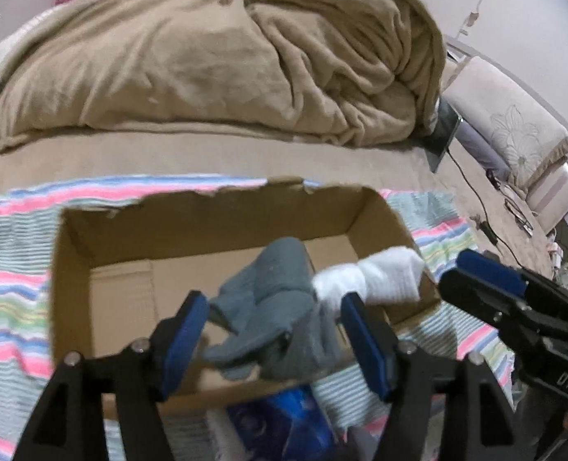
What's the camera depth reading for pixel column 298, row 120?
38.4 cm

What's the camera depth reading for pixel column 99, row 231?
13.9 cm

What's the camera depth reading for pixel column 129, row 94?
26.7 cm

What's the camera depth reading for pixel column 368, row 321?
9.3 cm

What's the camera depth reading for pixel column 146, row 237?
16.3 cm

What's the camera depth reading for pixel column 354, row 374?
17.6 cm

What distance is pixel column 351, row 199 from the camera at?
21.9 cm

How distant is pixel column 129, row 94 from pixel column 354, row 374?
42.4 cm

